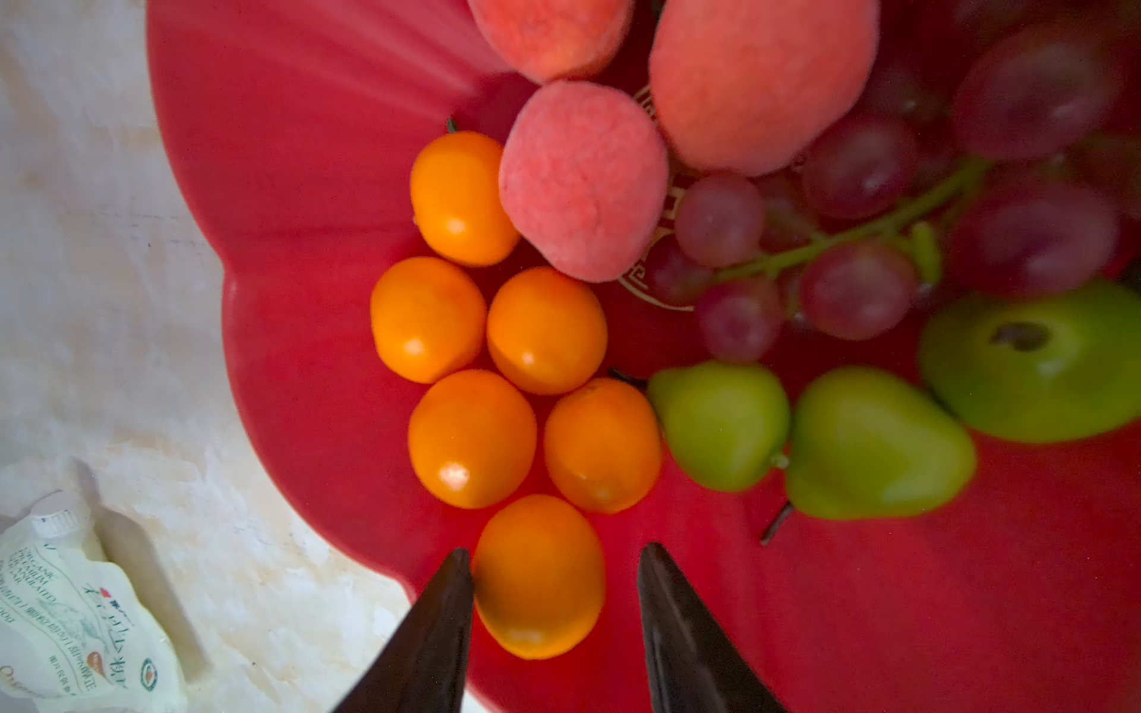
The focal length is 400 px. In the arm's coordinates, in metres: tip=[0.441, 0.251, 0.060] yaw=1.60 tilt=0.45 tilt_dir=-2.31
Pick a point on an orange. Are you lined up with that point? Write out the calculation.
Orange: pixel (536, 562)
Where the gripper would land: (551, 567)
Error right in the picture ≈ 0.001 m
Error up in the picture ≈ 0.010 m
Picture right, in the arm's axes = (cos(yaw), sin(yaw)) = (cos(1.60), sin(1.60)) = (-0.029, 1.000)
Picture up, in the arm's axes = (-sin(yaw), cos(yaw)) = (-1.000, -0.029)
Move = error right × picture right + error up × picture up = 0.001 × (-0.029, 1.000) + 0.010 × (-1.000, -0.029) = (-0.010, 0.001) m
Goal = tip + move = (0.441, 0.251) + (-0.010, 0.001) = (0.431, 0.252) m
Length of the move = √((-0.010)² + 0.001²) = 0.010 m
Lined up (within 0.02 m)? 0.010 < 0.02, so yes
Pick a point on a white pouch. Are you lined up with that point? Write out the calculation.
White pouch: pixel (85, 647)
Where the gripper would land: (551, 567)
Error right in the picture ≈ -0.349 m
Error up in the picture ≈ -0.171 m
Picture right, in the arm's axes = (cos(yaw), sin(yaw)) = (cos(1.60), sin(1.60)) = (-0.029, 1.000)
Picture up, in the arm's axes = (-sin(yaw), cos(yaw)) = (-1.000, -0.029)
Move = error right × picture right + error up × picture up = -0.349 × (-0.029, 1.000) + (-0.171) × (-1.000, -0.029) = (0.181, -0.344) m
Goal = tip + move = (0.441, 0.251) + (0.181, -0.344) = (0.622, -0.093) m
Length of the move = √(0.181² + (-0.344)²) = 0.389 m
Lined up (within 0.02 m)? 0.389 ≥ 0.02, so no
